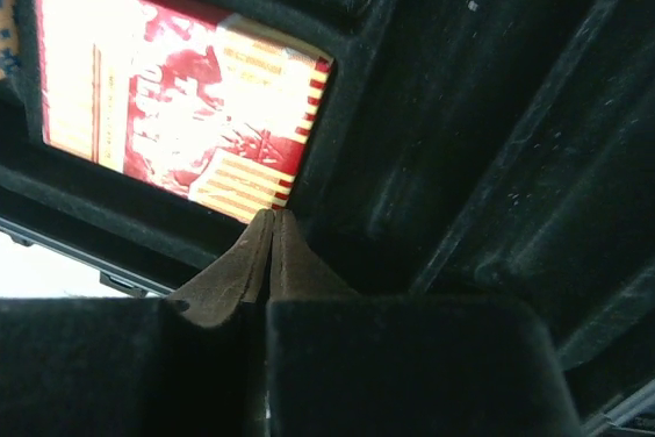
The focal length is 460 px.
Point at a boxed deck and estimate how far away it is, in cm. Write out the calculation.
Location: (175, 123)
Endpoints: (39, 37), (306, 144)
Size in the image = √((306 − 39)² + (144 − 37)²) = 288 px
Actual size ≈ 8.9 cm
Distance from the camera = focal length × actual size / size in the image = 460 × 8.9 / 288 = 14.2 cm
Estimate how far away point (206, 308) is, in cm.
7.3
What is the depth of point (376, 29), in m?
0.114
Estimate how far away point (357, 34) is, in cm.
11.7
